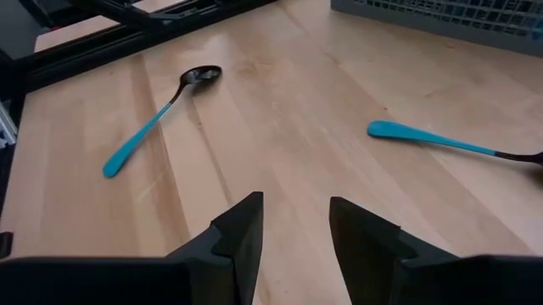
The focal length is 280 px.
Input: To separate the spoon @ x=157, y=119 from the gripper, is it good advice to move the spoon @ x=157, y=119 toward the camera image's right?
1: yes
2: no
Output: 2
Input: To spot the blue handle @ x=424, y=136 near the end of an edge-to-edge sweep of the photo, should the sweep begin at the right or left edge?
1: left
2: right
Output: 1
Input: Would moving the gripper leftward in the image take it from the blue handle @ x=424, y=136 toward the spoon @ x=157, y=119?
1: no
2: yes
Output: 2
